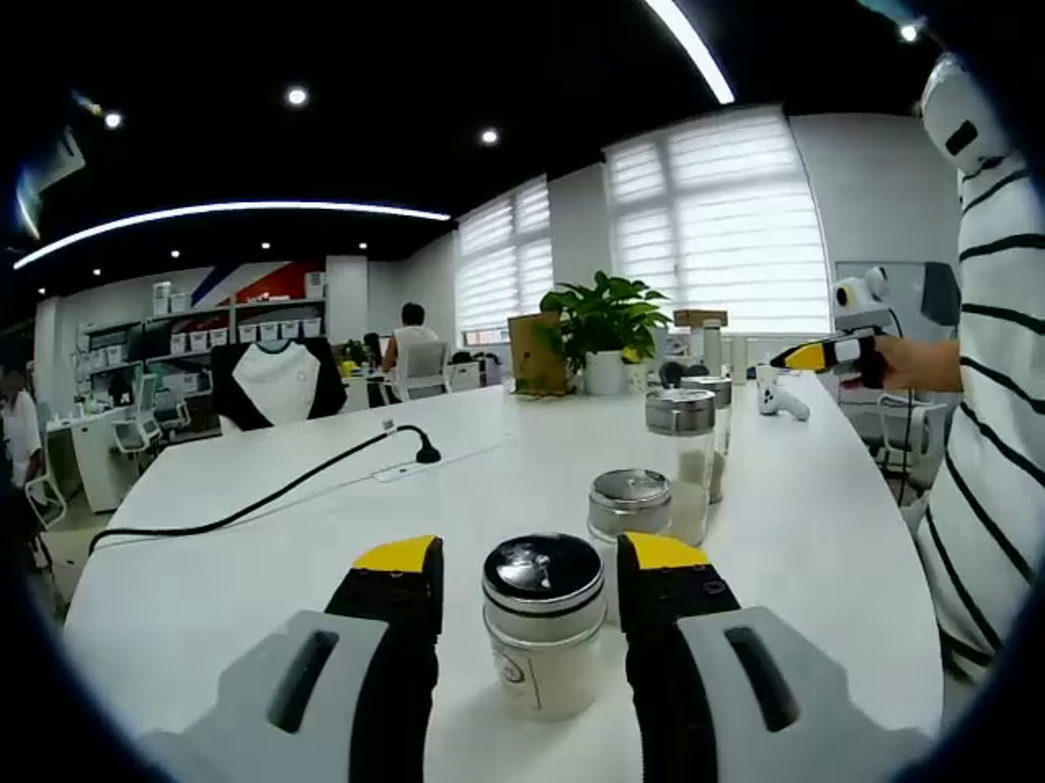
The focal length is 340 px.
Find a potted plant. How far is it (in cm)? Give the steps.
Location: (608, 318)
Opposite edges: (561, 351), (658, 309)
Size in the image = sqrt((658 - 561)^2 + (351 - 309)^2) = 106 px
True size ≈ 30.9 cm
Distance = focal length * true size / size in the image = 340 * 30.9 / 106 = 99.1 cm
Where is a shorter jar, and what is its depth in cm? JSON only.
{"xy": [542, 578], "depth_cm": 9.5}
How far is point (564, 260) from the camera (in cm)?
298.0
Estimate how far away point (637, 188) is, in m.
2.395
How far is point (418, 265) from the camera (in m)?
4.850
